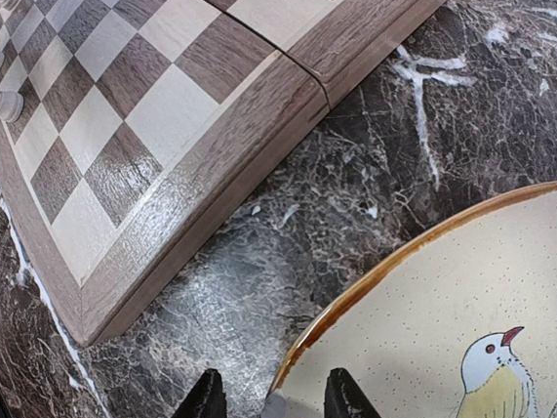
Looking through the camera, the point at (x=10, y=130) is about 14.4cm away.
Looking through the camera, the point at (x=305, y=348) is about 9.4cm away.
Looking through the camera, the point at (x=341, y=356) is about 9.8cm away.
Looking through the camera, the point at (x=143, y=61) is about 12.1cm away.
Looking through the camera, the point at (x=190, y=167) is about 11.1cm away.
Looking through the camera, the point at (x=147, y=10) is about 12.5cm away.
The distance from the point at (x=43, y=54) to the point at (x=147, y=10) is 7.7cm.
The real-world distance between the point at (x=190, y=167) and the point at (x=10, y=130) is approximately 13.1cm.
